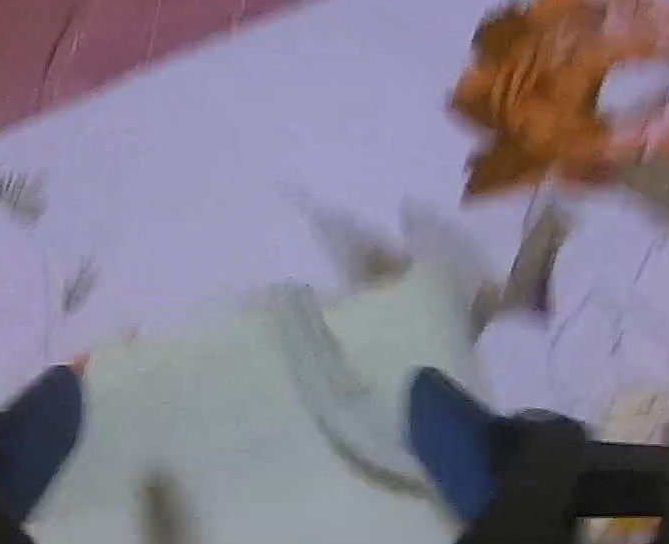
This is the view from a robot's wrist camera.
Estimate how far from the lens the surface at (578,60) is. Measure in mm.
247
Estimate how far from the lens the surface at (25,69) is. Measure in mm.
1180
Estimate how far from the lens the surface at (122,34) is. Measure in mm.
1023
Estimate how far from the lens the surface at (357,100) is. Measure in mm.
283
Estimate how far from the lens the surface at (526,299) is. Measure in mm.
199
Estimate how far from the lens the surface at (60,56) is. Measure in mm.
1066
